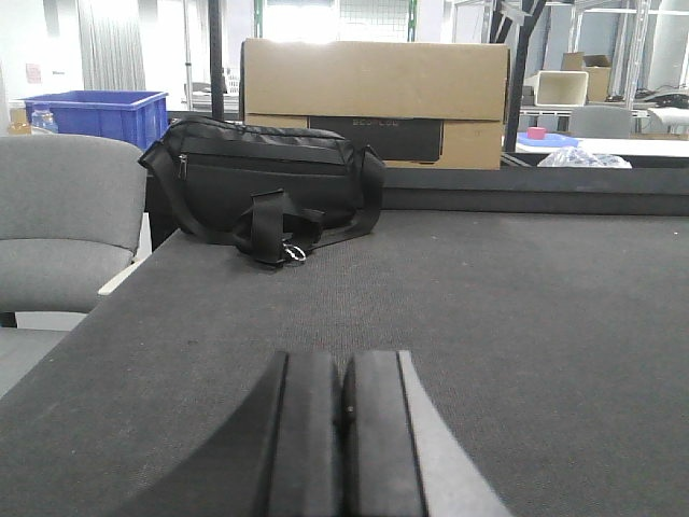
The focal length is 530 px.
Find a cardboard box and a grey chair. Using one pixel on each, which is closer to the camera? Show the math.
Cardboard box: at (376, 99), depth: about 90.9 cm
Grey chair: at (65, 215), depth: about 118.0 cm
Compare the depths: 90.9 < 118.0
Closer to the camera: cardboard box
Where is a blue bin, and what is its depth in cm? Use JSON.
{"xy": [100, 113], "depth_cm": 139.9}
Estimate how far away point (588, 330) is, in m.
0.508
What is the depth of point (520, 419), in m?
0.374
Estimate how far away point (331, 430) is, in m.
0.083
